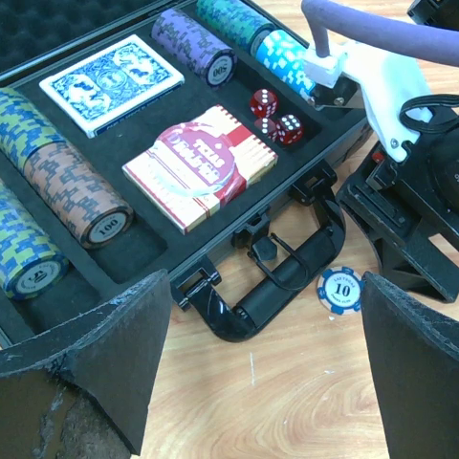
> How far should the hand move laterally to line up with the blue card deck at pixel (x=111, y=83)?
0.123 meters to the left
> What's the lateral misalignment of the black handle at pixel (x=235, y=322) relative to the jaws?
0.022 meters to the left
> Ignoring left-right and up-down, how far ahead of the fingers along the tool axis is the black handle at pixel (x=235, y=322)?
0.048 meters
> What advance is still needed to bring the fingertips level with the blue card deck at pixel (x=111, y=83)?
0.211 meters
